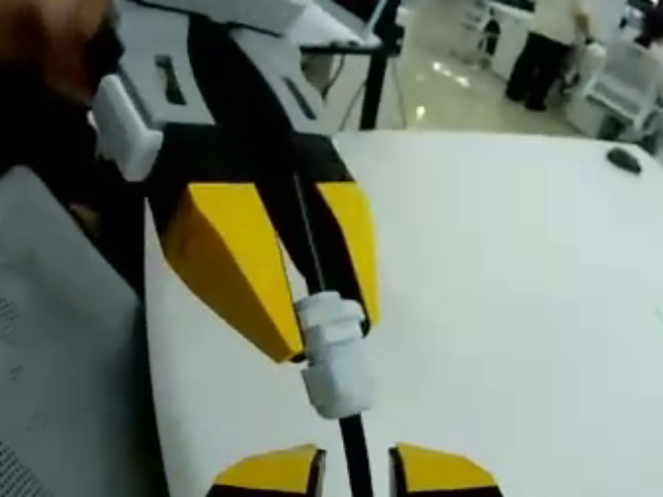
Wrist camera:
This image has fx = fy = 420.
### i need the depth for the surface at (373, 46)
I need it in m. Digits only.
0.558

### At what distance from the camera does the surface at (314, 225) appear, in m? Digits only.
0.128

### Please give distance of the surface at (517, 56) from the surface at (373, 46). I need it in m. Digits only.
3.428

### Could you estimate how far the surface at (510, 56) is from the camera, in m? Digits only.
3.531

